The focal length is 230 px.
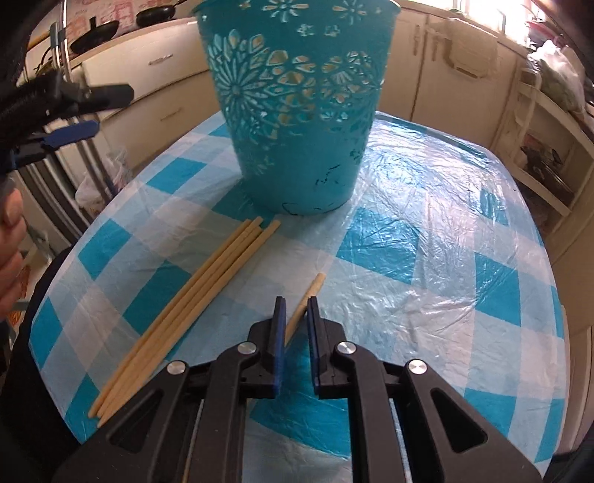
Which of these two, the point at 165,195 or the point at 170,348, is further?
the point at 165,195

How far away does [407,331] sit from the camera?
0.117m

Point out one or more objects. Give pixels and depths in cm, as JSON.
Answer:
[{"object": "desk", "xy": [426, 260], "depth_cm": 14.6}, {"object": "teal perforated basket", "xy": [297, 123], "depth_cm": 10.9}, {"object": "single chopstick", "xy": [316, 284], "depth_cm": 13.9}]

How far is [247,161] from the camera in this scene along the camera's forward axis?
0.478ft

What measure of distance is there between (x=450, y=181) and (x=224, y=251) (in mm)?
237

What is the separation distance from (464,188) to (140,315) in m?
0.321

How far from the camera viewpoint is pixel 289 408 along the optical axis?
0.095m

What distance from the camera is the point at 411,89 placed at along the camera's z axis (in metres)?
0.651

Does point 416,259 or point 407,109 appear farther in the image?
point 407,109

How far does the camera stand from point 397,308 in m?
0.126

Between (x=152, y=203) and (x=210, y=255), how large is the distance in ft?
0.339

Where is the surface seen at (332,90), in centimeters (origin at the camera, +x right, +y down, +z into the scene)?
(1.8, -8.0, 9.4)

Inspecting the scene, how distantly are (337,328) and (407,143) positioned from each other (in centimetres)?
26.3

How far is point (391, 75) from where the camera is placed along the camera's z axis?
2.147 ft

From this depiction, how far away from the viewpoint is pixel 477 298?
12.4cm

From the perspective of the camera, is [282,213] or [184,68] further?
[184,68]

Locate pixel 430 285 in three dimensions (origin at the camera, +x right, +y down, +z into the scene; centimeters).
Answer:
(9.0, 2.4, 13.4)

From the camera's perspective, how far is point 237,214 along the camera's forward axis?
0.177 m
